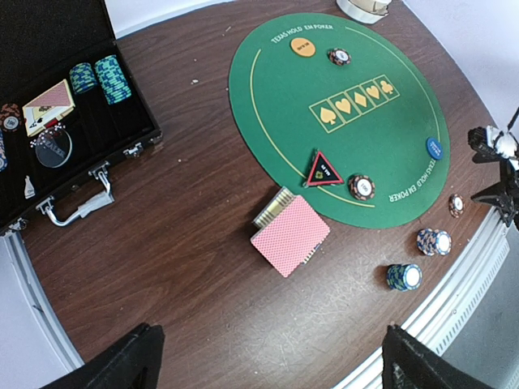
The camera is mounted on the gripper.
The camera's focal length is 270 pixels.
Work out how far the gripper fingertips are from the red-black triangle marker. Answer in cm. 33.3 cm
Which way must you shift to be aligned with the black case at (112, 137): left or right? left
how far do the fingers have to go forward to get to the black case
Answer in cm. 28.4 cm
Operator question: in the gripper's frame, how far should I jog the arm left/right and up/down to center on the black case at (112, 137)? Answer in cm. left: 22.5 cm; up: 3.2 cm
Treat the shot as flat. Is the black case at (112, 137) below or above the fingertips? above
